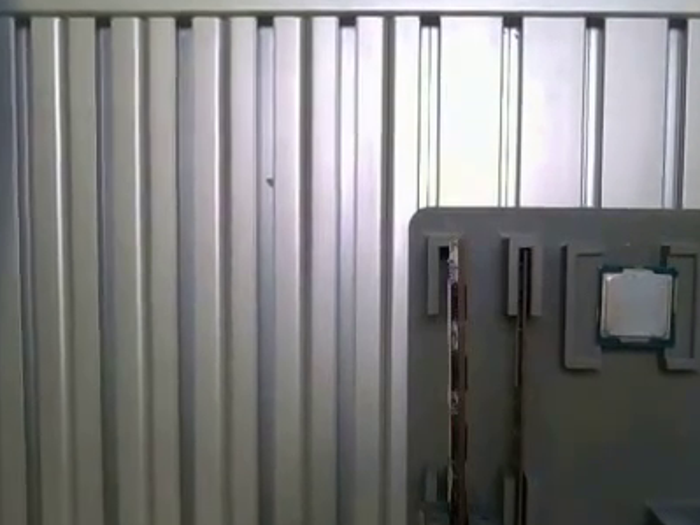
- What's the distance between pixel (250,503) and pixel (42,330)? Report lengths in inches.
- ~5 inches
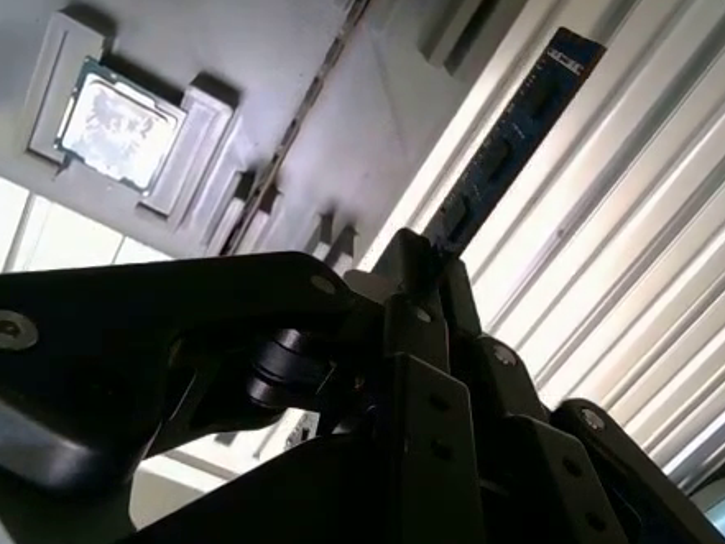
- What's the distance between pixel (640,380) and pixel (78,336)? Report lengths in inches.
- ~12 inches
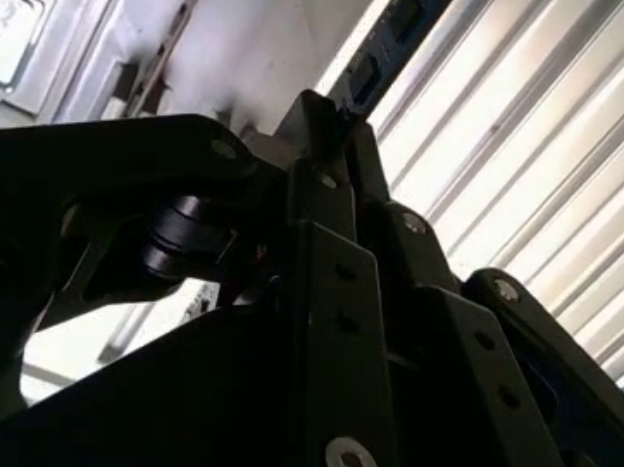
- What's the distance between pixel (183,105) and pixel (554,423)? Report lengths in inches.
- ~6 inches
